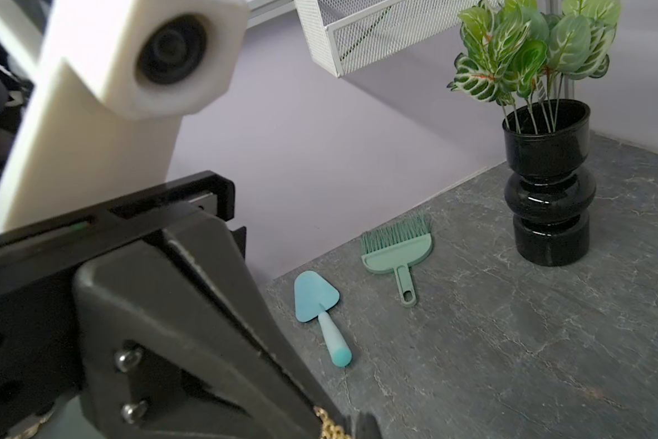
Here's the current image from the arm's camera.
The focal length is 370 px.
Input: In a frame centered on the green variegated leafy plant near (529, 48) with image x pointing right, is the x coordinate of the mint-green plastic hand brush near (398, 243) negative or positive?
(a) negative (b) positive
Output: (a)
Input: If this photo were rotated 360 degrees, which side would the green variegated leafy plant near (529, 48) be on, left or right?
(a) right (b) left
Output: (a)
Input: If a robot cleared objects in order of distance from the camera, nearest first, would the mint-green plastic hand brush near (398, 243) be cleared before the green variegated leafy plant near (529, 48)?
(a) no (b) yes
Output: (a)
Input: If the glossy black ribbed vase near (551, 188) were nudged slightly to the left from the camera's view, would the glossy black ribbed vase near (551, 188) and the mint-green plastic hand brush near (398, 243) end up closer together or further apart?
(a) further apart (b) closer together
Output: (b)
